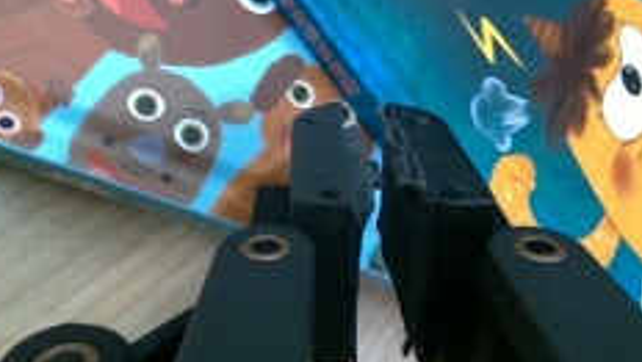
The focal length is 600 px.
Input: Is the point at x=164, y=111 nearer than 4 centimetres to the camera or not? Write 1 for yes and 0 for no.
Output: 0
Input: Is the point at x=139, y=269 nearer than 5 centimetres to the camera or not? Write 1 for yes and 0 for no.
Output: 0
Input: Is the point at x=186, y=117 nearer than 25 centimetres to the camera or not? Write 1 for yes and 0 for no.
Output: 1
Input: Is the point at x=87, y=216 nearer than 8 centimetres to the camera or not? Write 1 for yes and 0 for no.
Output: 0
